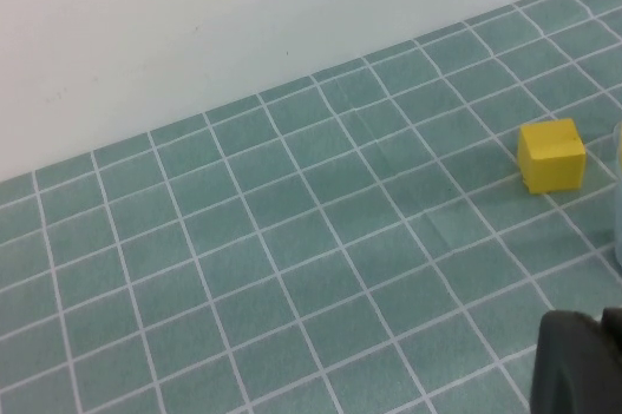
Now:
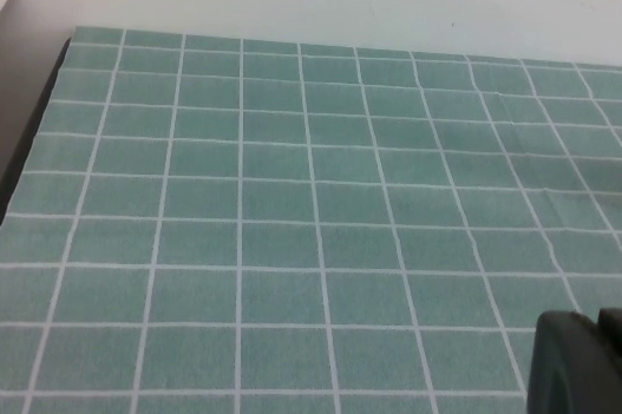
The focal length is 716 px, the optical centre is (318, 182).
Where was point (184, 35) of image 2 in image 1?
[34, 173]
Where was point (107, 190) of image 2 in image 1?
[21, 404]
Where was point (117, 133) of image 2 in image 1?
[7, 330]
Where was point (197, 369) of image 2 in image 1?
out of view
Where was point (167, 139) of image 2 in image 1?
[57, 315]
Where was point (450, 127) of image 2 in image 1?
[320, 173]
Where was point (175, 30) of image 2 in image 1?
[21, 170]
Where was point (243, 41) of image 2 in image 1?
[94, 154]
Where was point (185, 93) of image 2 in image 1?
[58, 248]
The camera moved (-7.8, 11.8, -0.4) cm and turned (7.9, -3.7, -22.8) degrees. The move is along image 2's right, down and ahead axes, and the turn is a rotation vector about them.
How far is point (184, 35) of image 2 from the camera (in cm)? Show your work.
In image 1: (34, 173)
Lens distortion: small
With the camera's turn undone = (34, 173) rotated by (-7.9, 3.7, 22.8) degrees = (92, 171)
Parallax in y = 171 - 35 = 136 px
Pixels from centre = 171 - 182 = -11 px
Depth = (focal length * move down - pixels from centre * move ahead) / parallax = (716 * 11.8 - (-11) * (-0.4)) / 136 = (8448.8 - 4.4) / 136 = 8444.4 / 136 = 62.1 cm
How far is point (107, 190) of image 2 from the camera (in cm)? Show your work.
In image 1: (21, 404)
Lens distortion: small
With the camera's turn undone = (21, 404) rotated by (-7.9, 3.7, 22.8) degrees = (-20, 378)
Parallax in y = 378 - 190 = 188 px
Pixels from centre = 378 - 182 = 196 px
Depth = (focal length * move down - pixels from centre * move ahead) / parallax = (716 * 11.8 - 196 * (-0.4)) / 188 = (8448.8 - (-78.4)) / 188 = 8527.2 / 188 = 45.4 cm
